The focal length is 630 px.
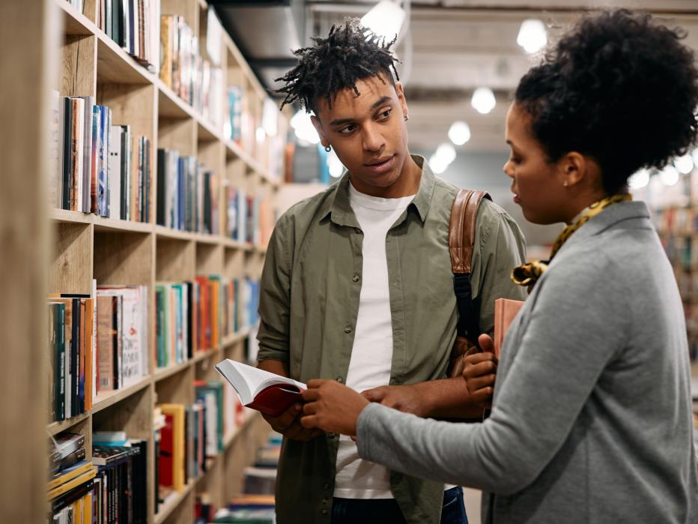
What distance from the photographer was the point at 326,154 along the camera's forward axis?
490 cm

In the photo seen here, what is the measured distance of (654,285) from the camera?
0.88 metres

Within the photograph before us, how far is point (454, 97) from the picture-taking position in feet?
24.0

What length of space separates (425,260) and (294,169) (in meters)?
3.53

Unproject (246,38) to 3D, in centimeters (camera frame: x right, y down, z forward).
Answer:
(-58, -126, 359)

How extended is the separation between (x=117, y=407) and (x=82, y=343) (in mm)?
608

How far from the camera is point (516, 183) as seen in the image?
1053 millimetres

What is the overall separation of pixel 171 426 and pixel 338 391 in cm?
143

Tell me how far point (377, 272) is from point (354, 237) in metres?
0.10

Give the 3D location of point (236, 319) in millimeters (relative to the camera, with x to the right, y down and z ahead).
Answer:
(-631, 323, 3549)

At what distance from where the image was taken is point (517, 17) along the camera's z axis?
5.66 metres

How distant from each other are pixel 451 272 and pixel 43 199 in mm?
995

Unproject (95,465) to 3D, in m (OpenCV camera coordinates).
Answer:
(-0.66, 0.53, 1.65)

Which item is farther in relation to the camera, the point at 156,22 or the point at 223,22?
the point at 223,22

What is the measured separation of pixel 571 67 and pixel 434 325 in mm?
663

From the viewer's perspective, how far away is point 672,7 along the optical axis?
5244 mm

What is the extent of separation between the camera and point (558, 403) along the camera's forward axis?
0.85 metres

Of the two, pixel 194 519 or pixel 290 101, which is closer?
pixel 290 101

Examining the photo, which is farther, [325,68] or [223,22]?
[223,22]

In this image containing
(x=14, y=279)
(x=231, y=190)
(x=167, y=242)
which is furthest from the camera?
(x=231, y=190)

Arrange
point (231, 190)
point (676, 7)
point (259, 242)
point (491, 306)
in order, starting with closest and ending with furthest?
point (491, 306) → point (231, 190) → point (259, 242) → point (676, 7)

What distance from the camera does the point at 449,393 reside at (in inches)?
52.7

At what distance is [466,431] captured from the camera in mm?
933
